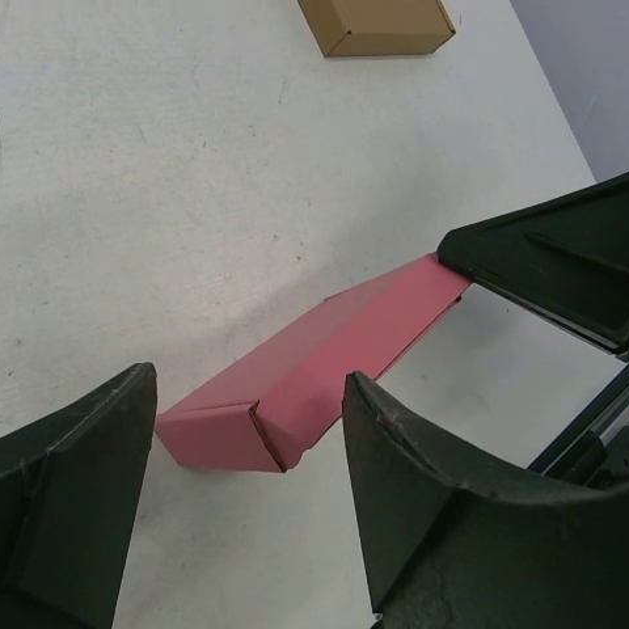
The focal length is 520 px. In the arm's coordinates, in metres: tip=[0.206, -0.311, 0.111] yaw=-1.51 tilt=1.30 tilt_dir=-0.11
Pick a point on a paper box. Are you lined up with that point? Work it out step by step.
Paper box: pixel (269, 406)
Going straight down, the gripper lands at: (138, 424)
Offset right in the image ≈ 0.014 m
Offset up in the image ≈ -0.004 m
Image right, in the arm's axes = (cos(yaw), sin(yaw)) = (cos(-1.51), sin(-1.51)) = (0.061, -0.998)
Image up, in the arm's axes = (-sin(yaw), cos(yaw)) = (0.998, 0.061)
Move = offset right × image right + offset up × image up = 0.014 × (0.061, -0.998) + (-0.004) × (0.998, 0.061) = (-0.003, -0.014) m
New position = tip + move = (0.206, -0.311) + (-0.003, -0.014) = (0.203, -0.325) m
Length of the move = √((-0.003)² + (-0.014)²) = 0.014 m
Lined up (within 0.02 m)? 0.014 < 0.02, so yes
